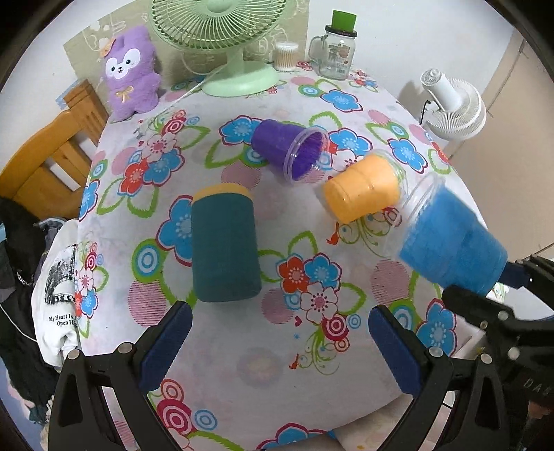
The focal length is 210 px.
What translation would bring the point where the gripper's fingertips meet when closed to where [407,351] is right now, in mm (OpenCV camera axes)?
(53, 10, -63)

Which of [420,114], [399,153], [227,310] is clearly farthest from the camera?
[420,114]

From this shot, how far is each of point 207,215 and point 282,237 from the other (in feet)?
0.297

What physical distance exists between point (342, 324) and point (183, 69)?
24.61 inches

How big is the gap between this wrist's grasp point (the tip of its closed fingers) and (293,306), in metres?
0.094

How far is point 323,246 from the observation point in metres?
0.241

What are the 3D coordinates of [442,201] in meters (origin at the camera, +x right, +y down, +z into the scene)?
(0.101, -0.024, 0.101)

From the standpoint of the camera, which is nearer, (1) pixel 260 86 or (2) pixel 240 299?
(2) pixel 240 299

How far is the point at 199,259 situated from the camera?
0.183m

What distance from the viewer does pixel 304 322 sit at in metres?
0.211

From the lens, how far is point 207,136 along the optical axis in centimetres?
30.5

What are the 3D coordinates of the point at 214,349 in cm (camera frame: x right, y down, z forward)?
(-6.8, 11.4, 19.7)

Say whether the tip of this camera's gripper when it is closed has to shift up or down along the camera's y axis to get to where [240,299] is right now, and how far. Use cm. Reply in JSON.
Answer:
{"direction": "down", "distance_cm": 2.1}

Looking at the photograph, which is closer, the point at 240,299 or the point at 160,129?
the point at 240,299

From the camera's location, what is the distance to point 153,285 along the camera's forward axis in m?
0.219

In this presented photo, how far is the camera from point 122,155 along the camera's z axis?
0.972 ft

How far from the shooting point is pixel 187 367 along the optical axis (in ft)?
0.615

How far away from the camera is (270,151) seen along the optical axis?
9.41 inches

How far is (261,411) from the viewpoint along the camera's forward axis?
0.173 meters

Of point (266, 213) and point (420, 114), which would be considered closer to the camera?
point (266, 213)

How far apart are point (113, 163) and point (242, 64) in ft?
1.095

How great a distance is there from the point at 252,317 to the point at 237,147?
0.783ft

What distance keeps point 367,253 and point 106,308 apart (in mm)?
345

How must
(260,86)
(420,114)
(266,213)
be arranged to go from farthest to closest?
(420,114) → (260,86) → (266,213)

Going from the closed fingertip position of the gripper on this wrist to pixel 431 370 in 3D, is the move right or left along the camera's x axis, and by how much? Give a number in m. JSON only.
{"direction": "right", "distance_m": 0.057}

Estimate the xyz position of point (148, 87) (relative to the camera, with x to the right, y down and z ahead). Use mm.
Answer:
(-280, -328, 301)

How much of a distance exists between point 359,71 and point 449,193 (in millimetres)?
577
